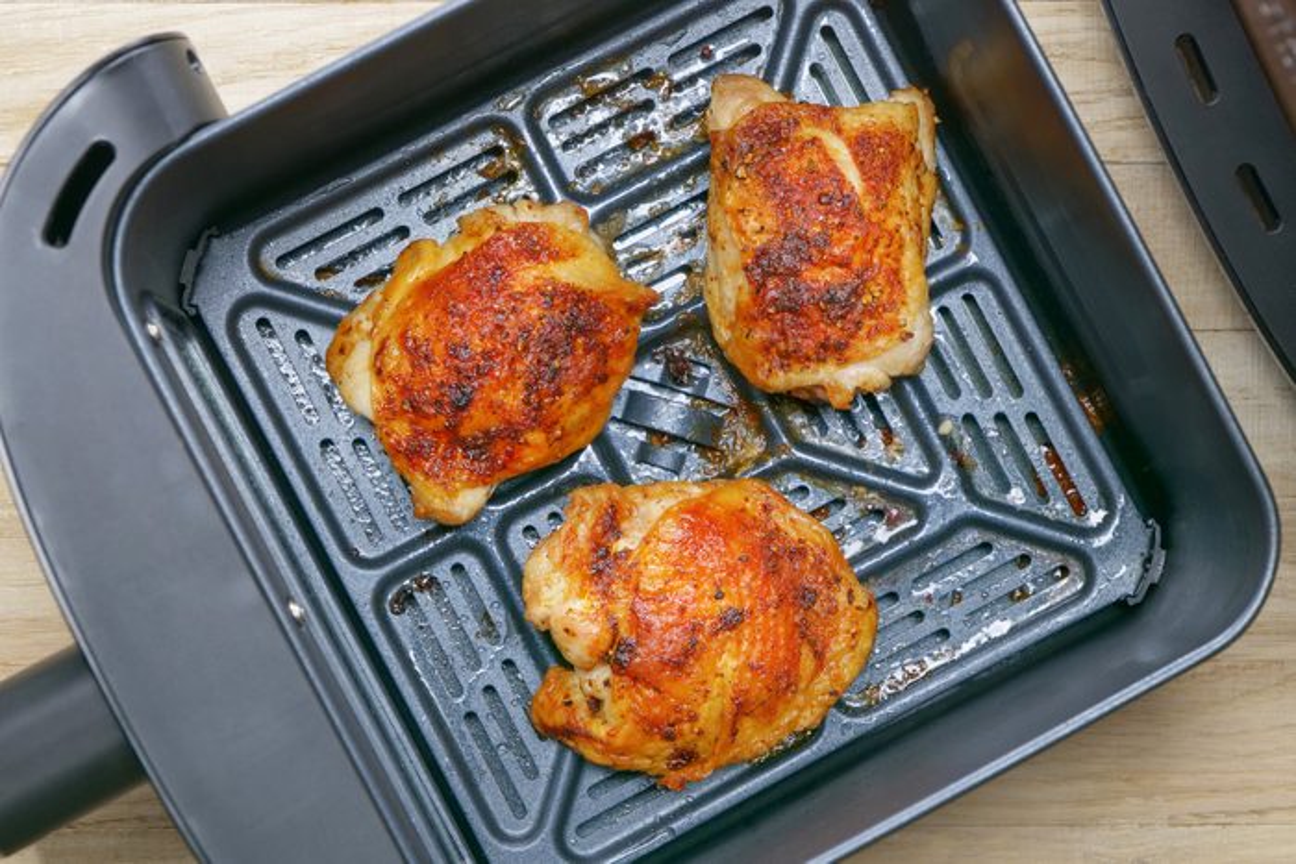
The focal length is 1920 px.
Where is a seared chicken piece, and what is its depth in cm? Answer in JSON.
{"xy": [693, 624], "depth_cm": 56.1}
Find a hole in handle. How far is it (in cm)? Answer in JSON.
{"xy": [76, 193], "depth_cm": 53.5}
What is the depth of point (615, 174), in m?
0.61
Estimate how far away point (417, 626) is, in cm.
60.5
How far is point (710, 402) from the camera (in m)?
0.61
